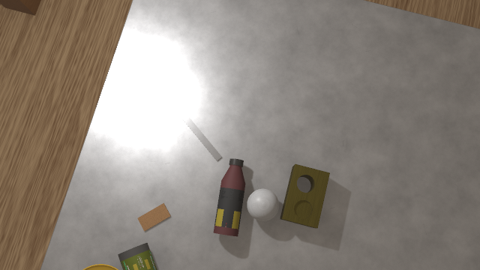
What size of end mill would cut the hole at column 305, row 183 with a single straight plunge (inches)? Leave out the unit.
1.5
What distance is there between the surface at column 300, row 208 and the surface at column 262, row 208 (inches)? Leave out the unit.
3.2
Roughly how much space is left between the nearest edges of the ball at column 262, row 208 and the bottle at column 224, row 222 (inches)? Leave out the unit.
0.3
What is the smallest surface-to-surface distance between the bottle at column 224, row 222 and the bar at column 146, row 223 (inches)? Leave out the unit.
3.9
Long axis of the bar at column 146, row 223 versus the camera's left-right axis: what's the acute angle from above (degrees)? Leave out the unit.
30
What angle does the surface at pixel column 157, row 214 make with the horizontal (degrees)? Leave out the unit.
0
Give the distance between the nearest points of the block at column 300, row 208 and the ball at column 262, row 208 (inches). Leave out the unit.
0.4
